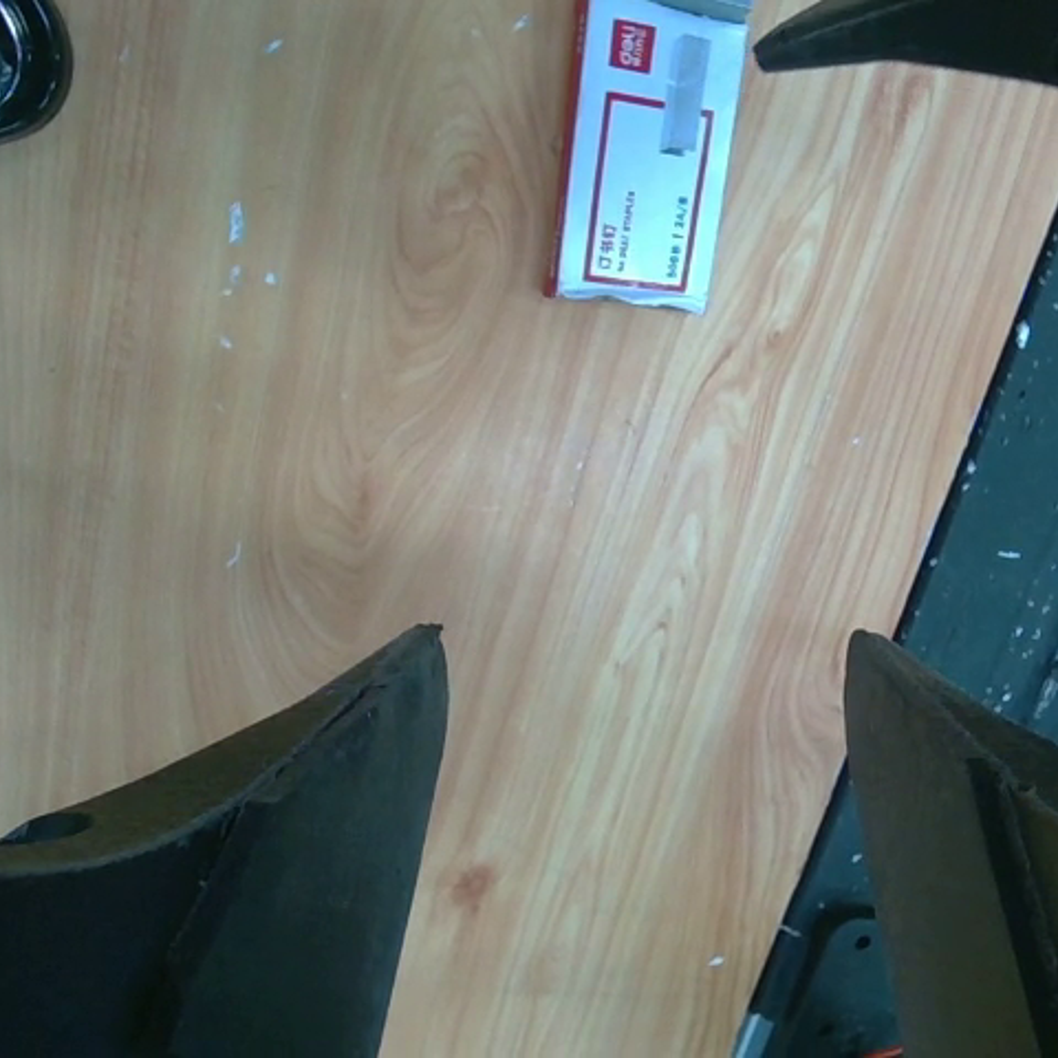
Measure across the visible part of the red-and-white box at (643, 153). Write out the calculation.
True size ≈ 3.9 cm
Edge pixels: (567, 145), (727, 162)
Size in pixels = √((727 - 567)² + (162 - 145)²) = 161 px
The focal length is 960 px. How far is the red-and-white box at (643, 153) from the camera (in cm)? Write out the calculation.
Depth = focal length × true size / size in pixels = 960 × 3.9 / 161 = 23.3 cm
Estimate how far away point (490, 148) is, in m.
0.223
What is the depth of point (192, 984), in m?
0.066
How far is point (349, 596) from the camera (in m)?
0.249
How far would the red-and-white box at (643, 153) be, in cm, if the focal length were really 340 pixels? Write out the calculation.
Depth = focal length × true size / size in pixels = 340 × 3.9 / 161 = 8.2 cm
